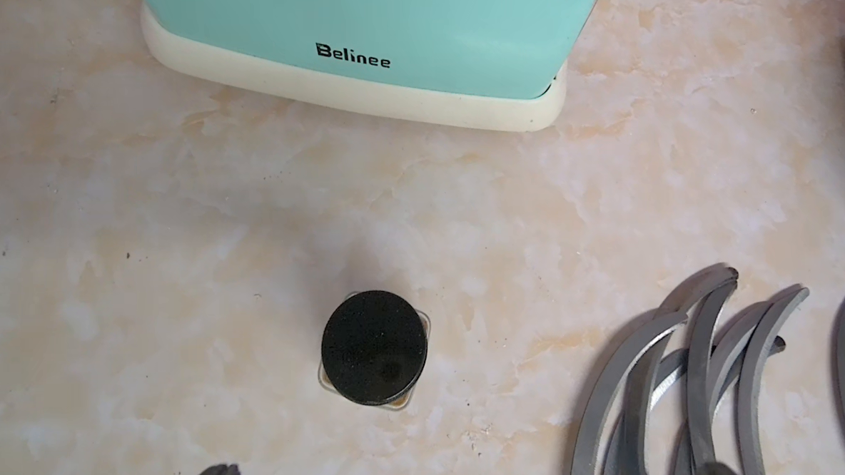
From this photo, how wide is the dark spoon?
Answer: no dark spoon in this image
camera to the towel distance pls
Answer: towel not found
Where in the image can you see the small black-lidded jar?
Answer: column 372, row 348
